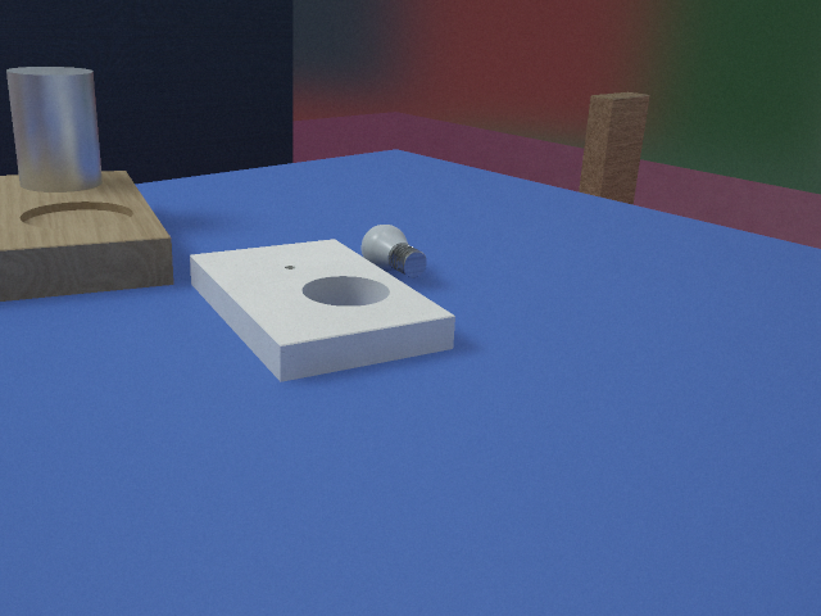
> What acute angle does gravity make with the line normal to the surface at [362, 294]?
About 90°
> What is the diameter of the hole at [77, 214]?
About 2.0 inches
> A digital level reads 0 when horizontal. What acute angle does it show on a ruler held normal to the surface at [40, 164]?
About 0°
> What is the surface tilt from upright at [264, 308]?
About 90°
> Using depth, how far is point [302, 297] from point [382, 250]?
About 3.0 inches
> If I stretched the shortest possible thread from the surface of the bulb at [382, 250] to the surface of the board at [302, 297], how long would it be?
About 0.3 inches
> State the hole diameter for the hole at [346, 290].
About 1.5 inches
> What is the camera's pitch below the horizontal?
About 21°
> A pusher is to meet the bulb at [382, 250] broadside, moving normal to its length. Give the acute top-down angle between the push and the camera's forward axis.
About 58°
